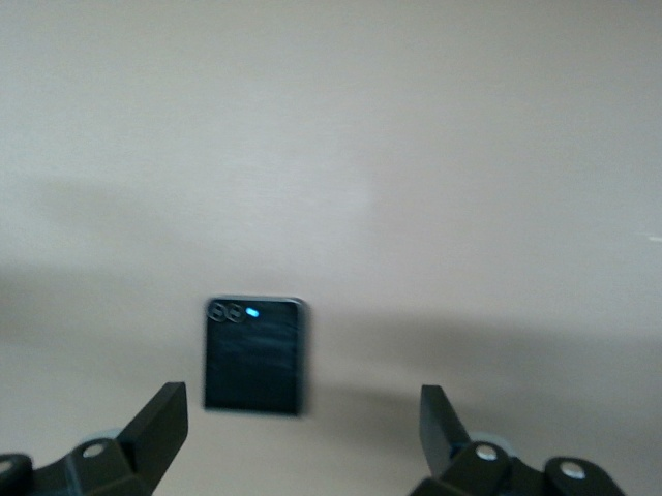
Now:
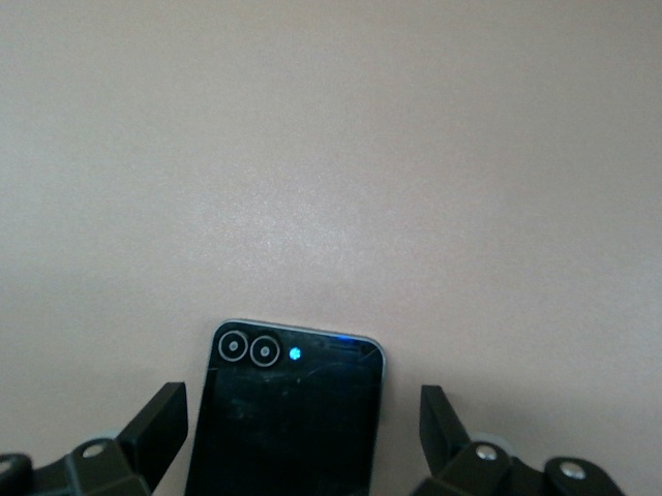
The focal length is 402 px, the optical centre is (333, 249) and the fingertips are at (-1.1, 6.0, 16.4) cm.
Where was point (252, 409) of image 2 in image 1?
[237, 357]
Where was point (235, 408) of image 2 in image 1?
[225, 357]
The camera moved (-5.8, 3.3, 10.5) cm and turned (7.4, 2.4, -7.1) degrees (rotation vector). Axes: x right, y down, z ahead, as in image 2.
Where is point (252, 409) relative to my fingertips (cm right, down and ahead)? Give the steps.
Same point in image 1: (237, 357)
Lens distortion: small
Corrected for the turn = (237, 357) rotated by (-7.4, -2.4, 7.1) degrees = (198, 402)
Shift in x = 198 - 252 = -54 px
Pixels from centre = 198 - 333 = -135 px
Depth = (focal length * move right - pixels from centre * move ahead) / shift = (402 * (-5.8) - (-135) * 10.5) / (-54) = (-2331.6 - (-1417.5)) / (-54) = -914.1 / (-54) = 16.9 cm
Right of the camera = (x - centre x) * depth / focal length = (252 - 333) * 16.9 / 402 = -3.4 cm
Down from the camera = (y - centre y) * depth / focal length = (409 - 249) * 16.9 / 402 = 6.7 cm
From the fingertips = (right, down, depth) - fingertips = (-3.4, 6.7, 16.9) - (-1.1, 6.0, 16.4) = (-2.3, 0.7, 0.5) cm
Would closing now pinch that exact spot? maybe
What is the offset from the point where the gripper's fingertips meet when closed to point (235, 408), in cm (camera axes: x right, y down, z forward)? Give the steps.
Same point in image 1: (225, 357)
Lens distortion: small
Corrected for the turn = (225, 357) rotated by (-7.4, -2.4, 7.1) degrees = (185, 400)
Shift in x = 185 - 235 = -50 px
Pixels from centre = 185 - 333 = -148 px
Depth = (focal length * move right - pixels from centre * move ahead) / shift = (402 * (-5.8) - (-148) * 10.5) / (-50) = (-2331.6 - (-1554)) / (-50) = -777.6 / (-50) = 15.6 cm
Right of the camera = (x - centre x) * depth / focal length = (235 - 333) * 15.6 / 402 = -3.8 cm
Down from the camera = (y - centre y) * depth / focal length = (408 - 249) * 15.6 / 402 = 6.2 cm
From the fingertips = (right, down, depth) - fingertips = (-3.8, 6.2, 15.6) - (-1.1, 6.0, 16.4) = (-2.7, 0.2, -0.8) cm
Would closing now pinch that exact spot? maybe
